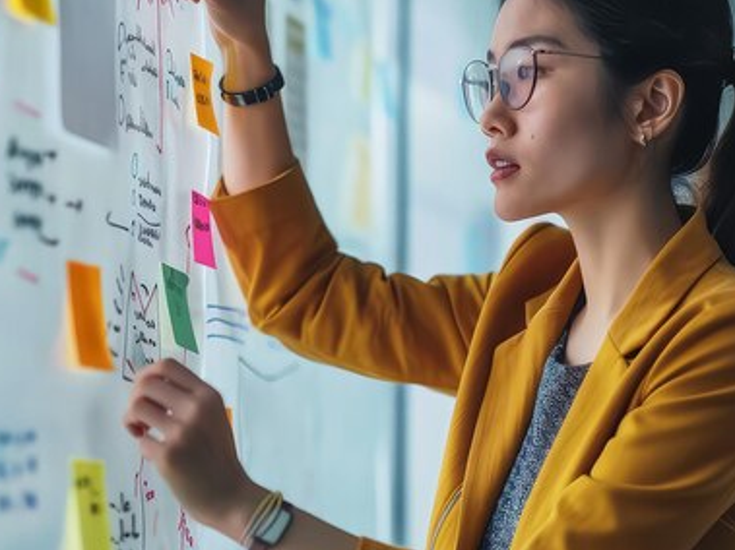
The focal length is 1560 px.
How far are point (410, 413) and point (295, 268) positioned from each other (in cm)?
114

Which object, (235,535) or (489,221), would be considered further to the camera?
(489,221)

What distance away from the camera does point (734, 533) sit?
1.52 metres

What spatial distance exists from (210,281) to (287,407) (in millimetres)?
391

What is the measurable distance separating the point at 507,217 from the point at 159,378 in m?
0.47

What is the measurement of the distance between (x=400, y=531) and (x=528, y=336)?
1210 mm

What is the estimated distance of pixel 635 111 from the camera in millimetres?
1630

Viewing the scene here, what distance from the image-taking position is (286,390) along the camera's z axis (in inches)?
85.7

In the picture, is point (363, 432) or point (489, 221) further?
point (489, 221)

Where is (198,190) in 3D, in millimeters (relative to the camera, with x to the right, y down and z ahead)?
(-194, -97, 1803)

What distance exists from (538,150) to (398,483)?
136 cm

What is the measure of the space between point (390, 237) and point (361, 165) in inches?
10.1

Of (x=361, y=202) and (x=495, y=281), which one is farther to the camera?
(x=361, y=202)

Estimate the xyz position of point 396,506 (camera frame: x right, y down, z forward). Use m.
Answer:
(0.05, 0.42, 2.85)

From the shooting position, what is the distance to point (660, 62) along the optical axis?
64.3 inches

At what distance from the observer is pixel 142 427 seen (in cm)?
130

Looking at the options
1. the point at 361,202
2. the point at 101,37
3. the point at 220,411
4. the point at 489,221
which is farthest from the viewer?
the point at 489,221

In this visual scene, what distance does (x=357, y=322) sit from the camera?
1.82 metres

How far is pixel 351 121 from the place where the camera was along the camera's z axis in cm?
250

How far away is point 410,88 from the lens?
286 centimetres

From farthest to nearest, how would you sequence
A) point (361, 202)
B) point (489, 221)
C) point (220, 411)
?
point (489, 221) → point (361, 202) → point (220, 411)

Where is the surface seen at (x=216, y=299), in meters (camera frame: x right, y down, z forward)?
(-0.18, 0.03, 1.87)

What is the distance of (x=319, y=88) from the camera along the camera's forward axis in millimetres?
2333
